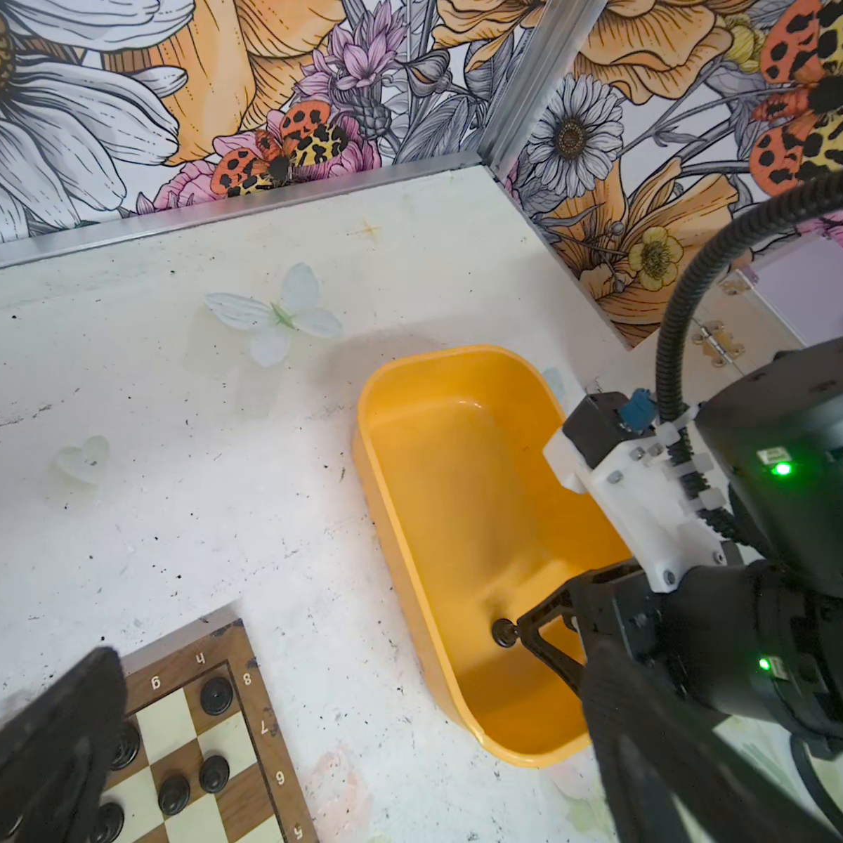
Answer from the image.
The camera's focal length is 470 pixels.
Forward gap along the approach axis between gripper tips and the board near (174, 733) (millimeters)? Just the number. 99
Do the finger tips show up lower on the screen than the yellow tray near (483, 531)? Yes.
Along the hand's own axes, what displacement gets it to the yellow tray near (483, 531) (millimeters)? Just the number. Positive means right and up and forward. 103, -163, 231
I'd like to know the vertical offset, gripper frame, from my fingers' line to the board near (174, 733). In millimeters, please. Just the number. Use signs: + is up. -182
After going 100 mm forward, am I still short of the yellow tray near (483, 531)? Yes.
